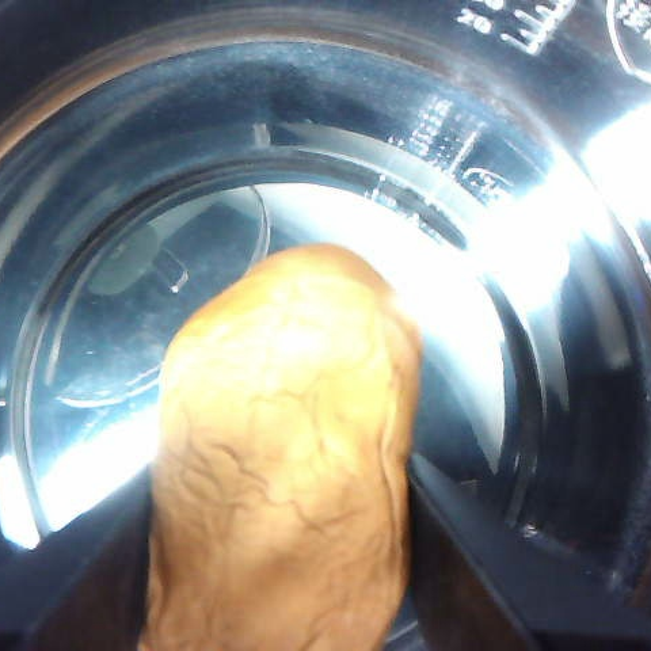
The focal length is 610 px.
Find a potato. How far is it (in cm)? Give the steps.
Location: (286, 463)
Edge pixels: (159, 442), (406, 457)
Size in the image = √((406 − 159)² + (457 − 442)²) = 247 px
Actual size ≈ 4.0 cm
Depth = focal length × actual size ÷ size in the image = 610 × 4.0 ÷ 247 = 9.9 cm
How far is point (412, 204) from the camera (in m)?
0.162
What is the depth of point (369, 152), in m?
0.159
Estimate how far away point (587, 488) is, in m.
0.143
